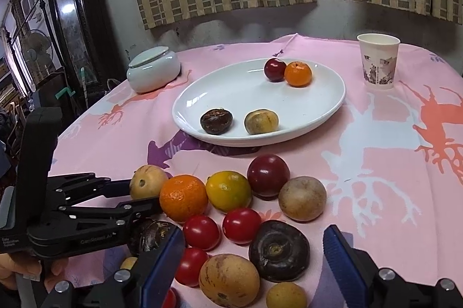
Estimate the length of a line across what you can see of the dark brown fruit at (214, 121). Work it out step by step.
Physical size ≈ 4.2 cm
Opposite edges: (200, 121), (232, 121)
Apparent size = 232 - 200 = 32 px
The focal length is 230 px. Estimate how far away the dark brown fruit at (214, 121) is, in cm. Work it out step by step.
Distance = focal length · physical size / apparent size = 230 · 4.2 / 32 = 30.2 cm
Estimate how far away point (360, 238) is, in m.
0.168
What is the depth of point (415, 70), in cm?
35.0
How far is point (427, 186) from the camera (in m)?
0.178
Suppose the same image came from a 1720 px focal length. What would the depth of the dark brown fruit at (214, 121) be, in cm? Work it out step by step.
Distance = focal length · physical size / apparent size = 1720 · 4.2 / 32 = 225.8 cm
